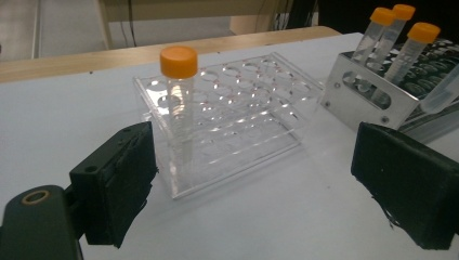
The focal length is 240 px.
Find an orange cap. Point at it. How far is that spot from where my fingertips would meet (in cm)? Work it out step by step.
Where the fingertips would meet: pixel (250, 134), depth ≈ 11.2 cm
Orange cap: pixel (179, 56), depth ≈ 12.6 cm
Ahead = object depth - fingertip depth = 12.6 - 11.2 = 1.4 cm
Right of the fingertips ≈ -3.7 cm
Down from the fingertips ≈ -4.1 cm
Straight-line distance = √(ahead² + right² + down²) = √(1.4² + (-3.7)² + (-4.1)²) = 5.7 cm
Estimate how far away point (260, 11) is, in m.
1.685
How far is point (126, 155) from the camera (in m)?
0.071
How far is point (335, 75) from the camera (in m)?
0.296
